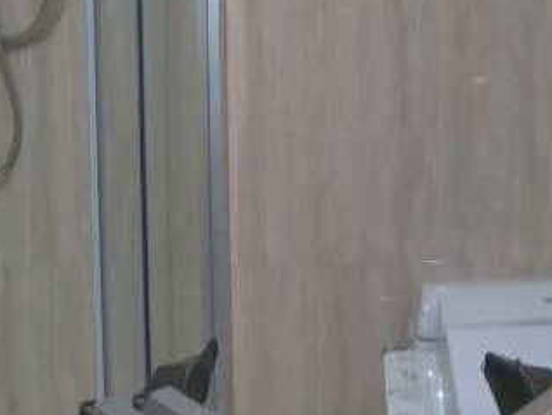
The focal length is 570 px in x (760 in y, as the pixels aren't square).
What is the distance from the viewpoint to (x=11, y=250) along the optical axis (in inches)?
47.62

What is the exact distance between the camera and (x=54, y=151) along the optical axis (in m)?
1.19

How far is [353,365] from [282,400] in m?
0.15

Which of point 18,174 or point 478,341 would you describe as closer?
point 478,341

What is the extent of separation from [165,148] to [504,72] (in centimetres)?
65.2

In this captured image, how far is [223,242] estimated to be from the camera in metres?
1.11

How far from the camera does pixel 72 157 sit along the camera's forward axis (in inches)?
46.56

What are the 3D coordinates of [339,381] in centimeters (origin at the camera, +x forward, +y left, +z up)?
(109.2, -12.2, -25.4)

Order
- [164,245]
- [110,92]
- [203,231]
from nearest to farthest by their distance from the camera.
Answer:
[110,92] < [164,245] < [203,231]

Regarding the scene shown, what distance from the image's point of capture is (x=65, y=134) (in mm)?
1182

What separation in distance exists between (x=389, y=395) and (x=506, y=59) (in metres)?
0.58

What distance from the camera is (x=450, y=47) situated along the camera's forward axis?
107.5 cm

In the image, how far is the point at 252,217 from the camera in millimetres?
1115

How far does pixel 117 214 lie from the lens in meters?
0.71

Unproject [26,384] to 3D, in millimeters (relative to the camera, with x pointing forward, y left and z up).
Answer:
(1210, 510, -273)

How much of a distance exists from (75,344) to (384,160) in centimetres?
68.5

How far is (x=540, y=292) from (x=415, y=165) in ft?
0.98

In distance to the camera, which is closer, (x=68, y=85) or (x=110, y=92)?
(x=110, y=92)

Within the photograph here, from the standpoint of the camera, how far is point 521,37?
1.06 metres

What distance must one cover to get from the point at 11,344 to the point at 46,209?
0.22 metres

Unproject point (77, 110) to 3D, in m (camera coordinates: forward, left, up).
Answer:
(1.157, 0.395, 0.145)

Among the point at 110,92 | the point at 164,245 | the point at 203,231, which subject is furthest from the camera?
the point at 203,231

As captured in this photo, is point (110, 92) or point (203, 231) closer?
point (110, 92)
